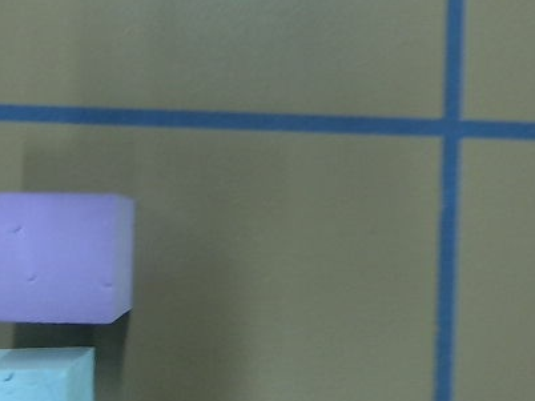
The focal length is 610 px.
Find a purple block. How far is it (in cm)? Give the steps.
Location: (60, 248)
Edges: (57, 323), (61, 193)
Span in pixels = √((61 − 57)² + (323 − 193)²) = 130 px
True span ≈ 6.0 cm
Distance = focal length × true span / span in pixels = 610 × 6.0 / 130 = 28.2 cm
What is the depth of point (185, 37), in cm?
35.8
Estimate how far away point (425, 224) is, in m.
0.34
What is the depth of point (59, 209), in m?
0.29
